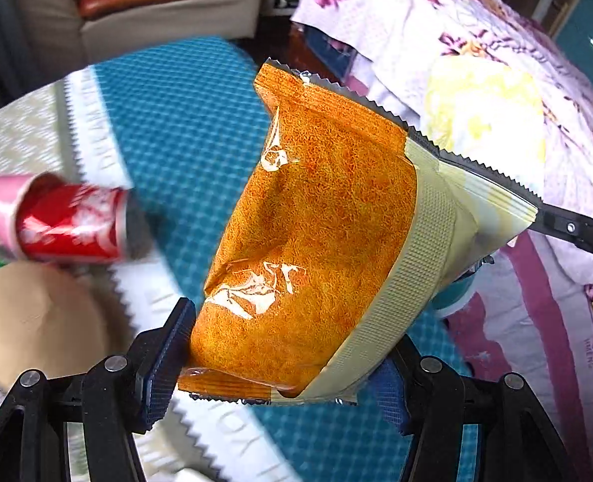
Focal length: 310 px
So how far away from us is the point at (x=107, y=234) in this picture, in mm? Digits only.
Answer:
169
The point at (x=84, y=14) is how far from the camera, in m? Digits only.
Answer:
0.568
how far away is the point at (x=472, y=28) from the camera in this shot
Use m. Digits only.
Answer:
0.425
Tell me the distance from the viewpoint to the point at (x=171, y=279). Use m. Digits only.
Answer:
0.214
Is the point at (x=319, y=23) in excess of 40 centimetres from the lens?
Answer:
Yes.
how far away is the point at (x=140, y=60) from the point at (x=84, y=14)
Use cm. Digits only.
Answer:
67.5
